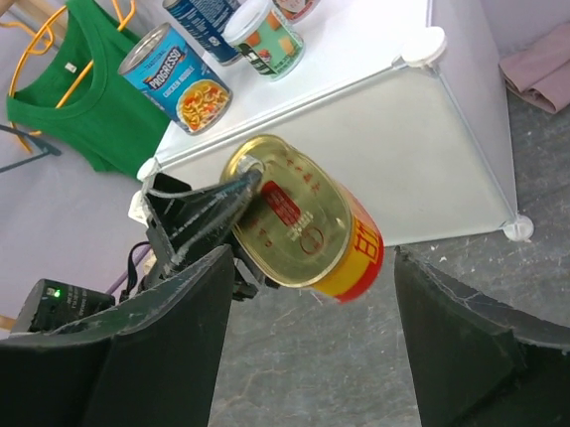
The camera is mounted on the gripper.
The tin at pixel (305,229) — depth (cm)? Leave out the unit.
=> 23.1
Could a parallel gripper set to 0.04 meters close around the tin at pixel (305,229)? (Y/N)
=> N
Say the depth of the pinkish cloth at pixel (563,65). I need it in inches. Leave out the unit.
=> 22.1
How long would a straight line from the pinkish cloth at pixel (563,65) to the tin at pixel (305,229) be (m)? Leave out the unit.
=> 0.544
